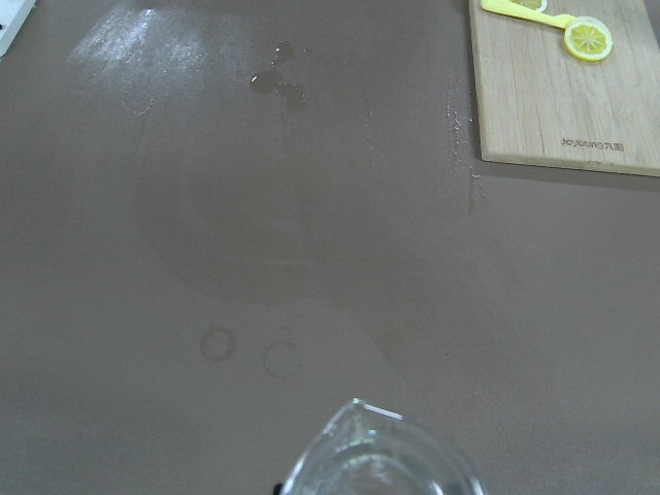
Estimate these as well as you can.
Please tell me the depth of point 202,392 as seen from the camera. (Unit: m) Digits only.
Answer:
0.404
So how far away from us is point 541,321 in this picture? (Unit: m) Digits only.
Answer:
0.449
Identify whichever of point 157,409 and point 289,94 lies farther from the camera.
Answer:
point 289,94
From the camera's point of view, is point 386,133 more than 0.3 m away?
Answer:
yes
